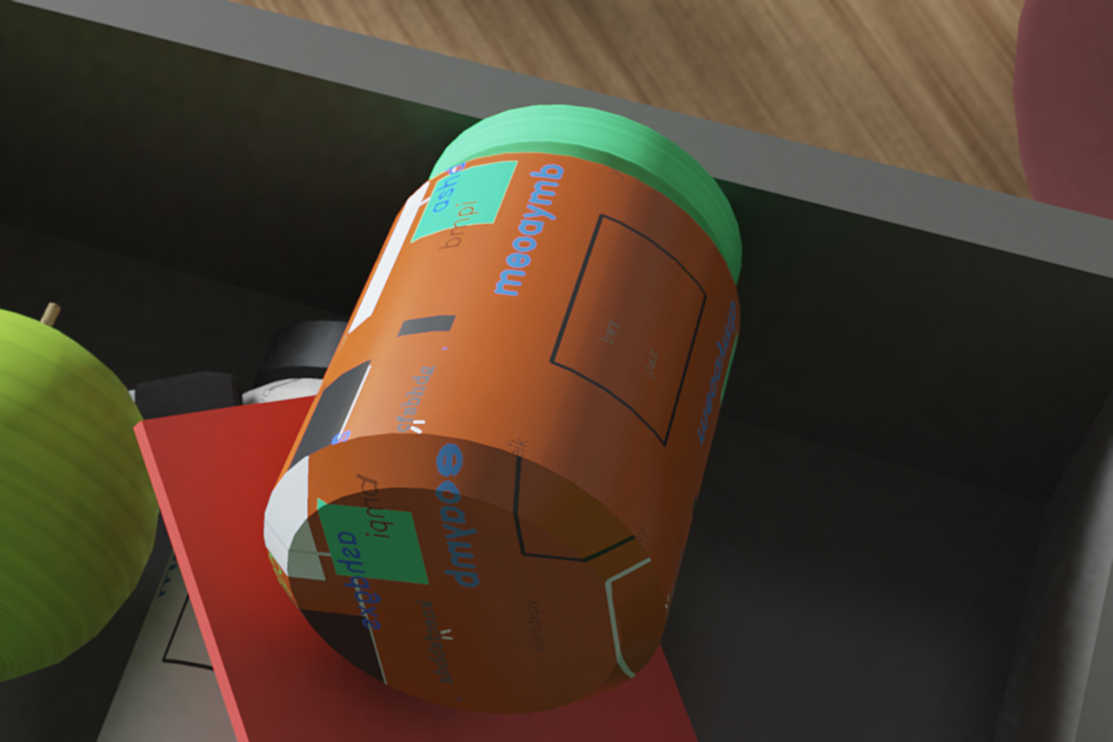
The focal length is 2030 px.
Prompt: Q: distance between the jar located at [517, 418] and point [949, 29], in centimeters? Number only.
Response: 26.7

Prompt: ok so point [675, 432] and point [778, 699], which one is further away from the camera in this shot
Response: point [778, 699]

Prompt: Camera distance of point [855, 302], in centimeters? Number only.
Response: 42.0

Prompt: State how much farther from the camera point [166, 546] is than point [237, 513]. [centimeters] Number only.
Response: 12.1

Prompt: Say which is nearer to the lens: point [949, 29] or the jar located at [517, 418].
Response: jar located at [517, 418]

